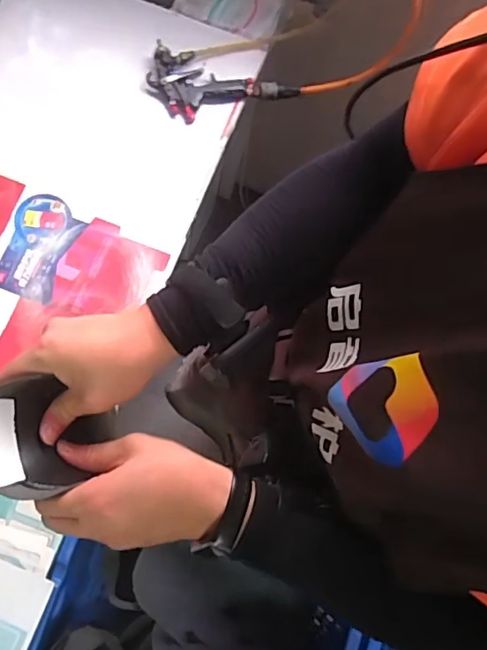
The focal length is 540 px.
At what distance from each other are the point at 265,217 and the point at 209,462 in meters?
0.205

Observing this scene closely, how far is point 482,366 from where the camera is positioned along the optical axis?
0.280 metres

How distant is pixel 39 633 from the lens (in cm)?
70.9

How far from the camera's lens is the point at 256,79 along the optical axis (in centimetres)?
100.2

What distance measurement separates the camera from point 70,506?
0.371 metres

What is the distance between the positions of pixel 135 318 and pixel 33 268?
0.501 m

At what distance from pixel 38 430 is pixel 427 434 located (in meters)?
0.279

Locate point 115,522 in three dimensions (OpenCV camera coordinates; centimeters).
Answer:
(-9.3, 14.1, 36.4)

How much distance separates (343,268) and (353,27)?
728mm

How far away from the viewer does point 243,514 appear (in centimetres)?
39.3

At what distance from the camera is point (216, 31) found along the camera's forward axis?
1.006m

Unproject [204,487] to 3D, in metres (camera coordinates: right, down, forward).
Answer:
(-0.032, 0.122, 0.391)

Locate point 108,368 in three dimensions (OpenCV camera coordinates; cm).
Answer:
(-10.4, 3.4, 39.2)

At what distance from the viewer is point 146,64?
94.1 centimetres

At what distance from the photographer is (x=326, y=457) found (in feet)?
1.271

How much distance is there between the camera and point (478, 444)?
11.00 inches
